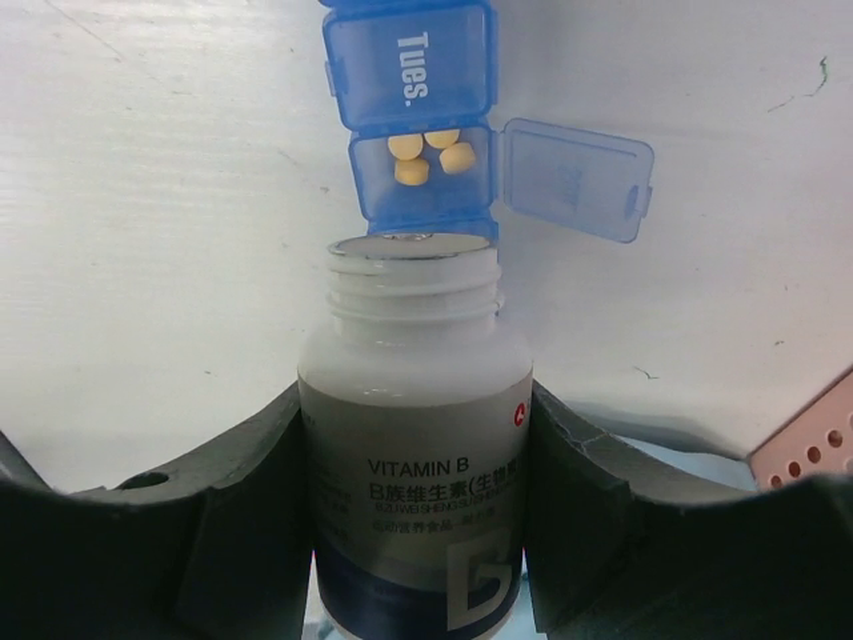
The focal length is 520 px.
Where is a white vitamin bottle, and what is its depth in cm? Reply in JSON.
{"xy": [416, 379], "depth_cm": 9.1}
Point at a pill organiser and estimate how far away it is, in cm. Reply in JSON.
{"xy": [413, 63], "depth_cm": 12.0}
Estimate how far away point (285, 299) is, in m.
0.199
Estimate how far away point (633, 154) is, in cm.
11.7
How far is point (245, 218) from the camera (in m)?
0.172
